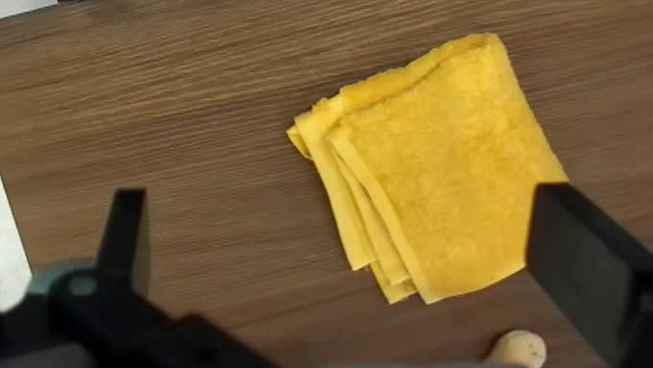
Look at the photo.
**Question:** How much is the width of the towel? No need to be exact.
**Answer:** 179 mm

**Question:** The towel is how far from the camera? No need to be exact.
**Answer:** 557 mm

